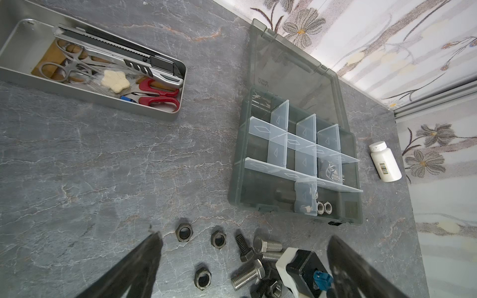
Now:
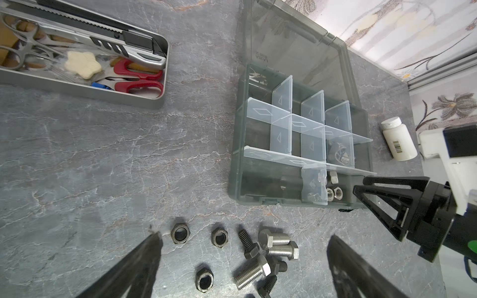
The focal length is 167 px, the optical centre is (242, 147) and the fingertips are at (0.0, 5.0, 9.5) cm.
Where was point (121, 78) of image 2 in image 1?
[144, 93]
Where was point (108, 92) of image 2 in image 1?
[133, 105]
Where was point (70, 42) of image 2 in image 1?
[107, 62]
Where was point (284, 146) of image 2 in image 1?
[280, 160]
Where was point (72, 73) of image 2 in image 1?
[106, 88]
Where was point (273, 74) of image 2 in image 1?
[273, 98]
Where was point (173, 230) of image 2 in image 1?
[178, 229]
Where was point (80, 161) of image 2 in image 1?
[103, 162]
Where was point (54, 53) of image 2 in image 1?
[92, 71]
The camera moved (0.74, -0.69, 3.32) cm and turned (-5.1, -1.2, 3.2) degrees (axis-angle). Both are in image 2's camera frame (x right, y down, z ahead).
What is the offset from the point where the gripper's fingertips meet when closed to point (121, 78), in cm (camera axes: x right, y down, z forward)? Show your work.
Same point in image 1: (144, 93)
Lens distortion: small
With the camera's turn undone = (144, 93) rotated by (5.1, 1.2, -3.2) degrees = (142, 83)
Parallax in x = 142 − 121 = 21 px
Pixels from centre = 142 − 242 = -100 px
Depth = (focal length × move right − pixels from centre × move ahead) ÷ parallax = (167 × 0.74 − (-100) × 3.32) ÷ 21 = (123.58 − (-332)) ÷ 21 = 455.58 ÷ 21 = 21.7 cm
Right of the camera ≈ -15.8 cm
Down from the camera ≈ -8.5 cm
Offset = (right, down, depth) − fingertips = (-15.8, -8.5, 21.7) − (0.0, 5.0, 9.5) = (-15.8, -13.5, 12.2) cm
Between the fingers? no
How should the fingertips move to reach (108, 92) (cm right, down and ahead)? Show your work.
Same point in image 1: (133, 105)
Lens distortion: small
With the camera's turn undone = (133, 105) rotated by (5.1, 1.2, -3.2) degrees = (133, 96)
Parallax in x = 133 − 108 = 25 px
Pixels from centre = 133 − 242 = -109 px
Depth = (focal length × move right − pixels from centre × move ahead) ÷ parallax = (167 × 0.74 − (-109) × 3.32) ÷ 25 = (123.58 − (-361.88)) ÷ 25 = 485.46 ÷ 25 = 19.4 cm
Right of the camera ≈ -15.6 cm
Down from the camera ≈ -6.0 cm
Offset = (right, down, depth) − fingertips = (-15.6, -6.0, 19.4) − (0.0, 5.0, 9.5) = (-15.6, -11.0, 9.9) cm
Between the fingers? no
